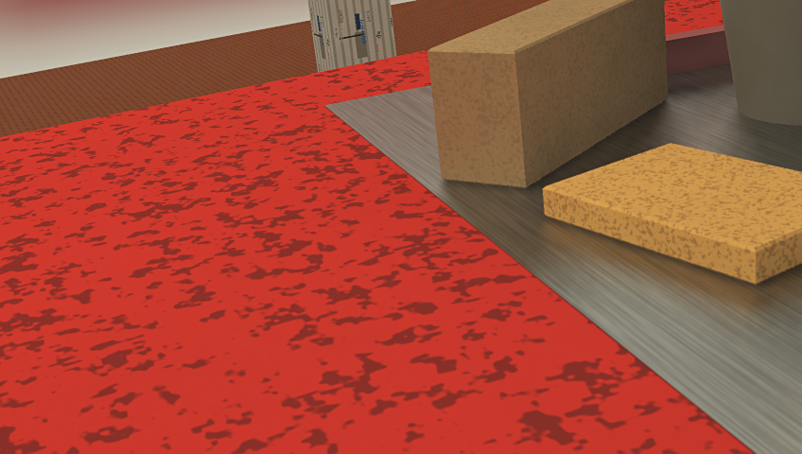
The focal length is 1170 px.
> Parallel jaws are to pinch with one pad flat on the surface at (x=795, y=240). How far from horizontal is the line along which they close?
1°.
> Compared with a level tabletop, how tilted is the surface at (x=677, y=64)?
90°.
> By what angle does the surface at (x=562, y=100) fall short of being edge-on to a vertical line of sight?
0°.
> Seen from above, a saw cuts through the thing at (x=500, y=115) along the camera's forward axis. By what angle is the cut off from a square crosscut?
54°.
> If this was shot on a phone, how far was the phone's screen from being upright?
20°.
